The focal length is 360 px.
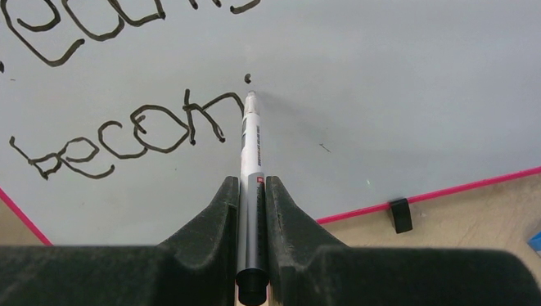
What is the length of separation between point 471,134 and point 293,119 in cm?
12.0

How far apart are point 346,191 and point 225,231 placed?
18.5 cm

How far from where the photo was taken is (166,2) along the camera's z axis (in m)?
0.185

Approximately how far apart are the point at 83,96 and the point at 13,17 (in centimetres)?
5.4

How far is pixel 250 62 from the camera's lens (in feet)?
0.677

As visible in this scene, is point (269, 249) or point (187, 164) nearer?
point (269, 249)

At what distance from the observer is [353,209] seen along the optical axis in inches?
10.68

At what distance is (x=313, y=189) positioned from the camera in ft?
0.850

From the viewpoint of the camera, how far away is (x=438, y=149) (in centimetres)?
24.4

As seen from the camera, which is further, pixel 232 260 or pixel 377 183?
pixel 377 183

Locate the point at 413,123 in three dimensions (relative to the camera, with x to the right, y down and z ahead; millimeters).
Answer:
(93, -19, 233)

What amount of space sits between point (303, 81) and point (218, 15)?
62 mm

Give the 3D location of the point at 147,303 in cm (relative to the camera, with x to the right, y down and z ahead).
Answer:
(-1.1, 1.4, 3.2)

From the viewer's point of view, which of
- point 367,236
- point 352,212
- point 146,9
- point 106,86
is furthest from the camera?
point 367,236

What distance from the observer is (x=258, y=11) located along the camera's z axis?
19.0 centimetres

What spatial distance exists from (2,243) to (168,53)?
31.3 cm

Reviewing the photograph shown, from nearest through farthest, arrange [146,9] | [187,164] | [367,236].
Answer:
[146,9], [187,164], [367,236]

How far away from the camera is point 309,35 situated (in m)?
0.198

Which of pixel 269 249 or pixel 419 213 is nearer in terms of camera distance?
pixel 269 249

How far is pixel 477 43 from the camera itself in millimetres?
205

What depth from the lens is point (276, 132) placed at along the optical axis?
233 mm

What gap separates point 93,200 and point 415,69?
0.239 metres

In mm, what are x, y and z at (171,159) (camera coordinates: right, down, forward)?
(-68, 4, 242)
